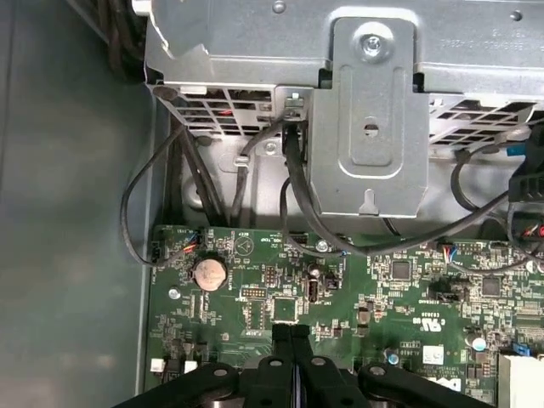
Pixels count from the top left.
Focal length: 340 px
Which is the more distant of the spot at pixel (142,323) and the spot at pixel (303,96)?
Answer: spot at pixel (142,323)
